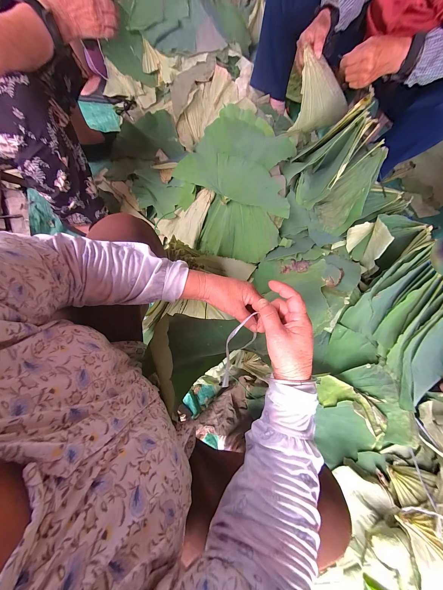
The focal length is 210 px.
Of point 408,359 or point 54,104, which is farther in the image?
point 408,359

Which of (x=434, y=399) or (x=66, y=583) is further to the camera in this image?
(x=434, y=399)

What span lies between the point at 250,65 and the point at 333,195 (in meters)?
0.676

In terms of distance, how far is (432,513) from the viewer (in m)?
0.480

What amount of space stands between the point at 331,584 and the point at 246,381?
50.2 cm

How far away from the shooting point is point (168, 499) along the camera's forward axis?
0.199m

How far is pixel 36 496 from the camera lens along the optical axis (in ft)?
0.408

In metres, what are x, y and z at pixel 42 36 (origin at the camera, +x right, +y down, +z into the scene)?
(-0.356, -0.515, 0.420)

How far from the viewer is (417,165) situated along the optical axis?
1000 millimetres

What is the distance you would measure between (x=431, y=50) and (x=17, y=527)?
986 mm

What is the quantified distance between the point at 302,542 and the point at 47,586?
0.203 meters

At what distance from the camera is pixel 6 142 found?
0.462 meters

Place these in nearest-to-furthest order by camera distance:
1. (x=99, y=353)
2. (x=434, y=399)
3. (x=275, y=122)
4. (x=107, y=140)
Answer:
(x=99, y=353) < (x=434, y=399) < (x=275, y=122) < (x=107, y=140)

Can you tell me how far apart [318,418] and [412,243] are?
1.927 feet

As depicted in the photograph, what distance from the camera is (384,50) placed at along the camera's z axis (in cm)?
49.8

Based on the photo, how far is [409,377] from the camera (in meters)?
0.594

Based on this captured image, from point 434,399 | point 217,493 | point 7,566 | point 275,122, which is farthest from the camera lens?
point 275,122

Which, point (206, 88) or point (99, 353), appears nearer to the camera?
point (99, 353)

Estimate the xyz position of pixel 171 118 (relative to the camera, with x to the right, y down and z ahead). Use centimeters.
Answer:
(-23.2, -82.4, 98.5)

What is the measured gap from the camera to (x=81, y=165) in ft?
1.872

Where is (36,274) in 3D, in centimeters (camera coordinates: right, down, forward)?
(-19.5, -2.2, 22.3)

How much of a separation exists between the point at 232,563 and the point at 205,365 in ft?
0.811

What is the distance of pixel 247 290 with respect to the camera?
323mm
